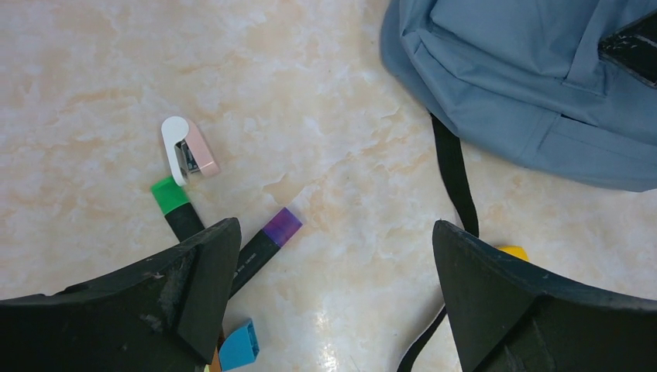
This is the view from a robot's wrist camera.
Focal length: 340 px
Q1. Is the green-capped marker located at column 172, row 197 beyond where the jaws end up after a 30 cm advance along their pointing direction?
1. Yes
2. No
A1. 2

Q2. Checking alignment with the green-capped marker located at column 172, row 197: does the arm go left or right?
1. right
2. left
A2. 2

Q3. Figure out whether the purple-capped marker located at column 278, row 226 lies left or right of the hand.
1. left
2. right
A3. 1

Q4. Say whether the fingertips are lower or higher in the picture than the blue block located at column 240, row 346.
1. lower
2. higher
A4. 2

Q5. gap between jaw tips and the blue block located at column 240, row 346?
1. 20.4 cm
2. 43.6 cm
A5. 1

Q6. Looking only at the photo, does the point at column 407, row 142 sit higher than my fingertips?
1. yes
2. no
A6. 1

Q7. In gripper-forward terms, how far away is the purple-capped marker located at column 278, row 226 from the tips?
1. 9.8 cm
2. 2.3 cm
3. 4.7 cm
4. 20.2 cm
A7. 1

